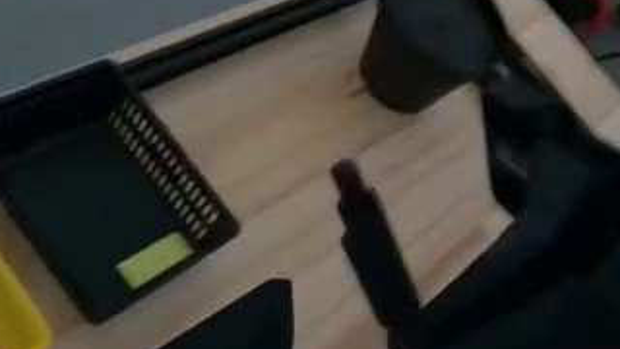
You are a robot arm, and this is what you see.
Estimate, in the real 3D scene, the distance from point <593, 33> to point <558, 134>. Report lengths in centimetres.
Approximately 200.2 cm.
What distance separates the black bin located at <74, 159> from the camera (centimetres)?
Roughly 46.2 cm from the viewpoint.
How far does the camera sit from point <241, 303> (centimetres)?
Around 9.4 cm.
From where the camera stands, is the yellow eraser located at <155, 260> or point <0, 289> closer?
Point <0, 289>, it seems.
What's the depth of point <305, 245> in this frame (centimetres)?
49.4 cm or so.
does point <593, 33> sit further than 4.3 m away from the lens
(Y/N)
N
